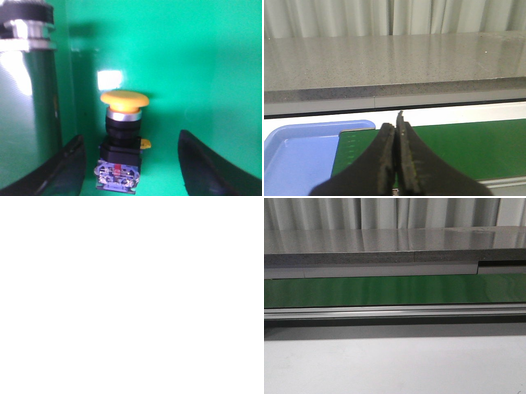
In camera coordinates, the button at (123,122) has a depth of 15.0 centimetres.
The side offset from the fingertips to the dark shiny strip at (45,104) works out to 5.3 centimetres left.
The side of the gripper that the green belt at (196,61) is on is the right.
To reach the metal fitting at (24,24), the hand has to go left.
Measured in the wrist cam image, the metal fitting at (24,24)'s vertical distance from the end effector's aim line is 6.7 centimetres up.
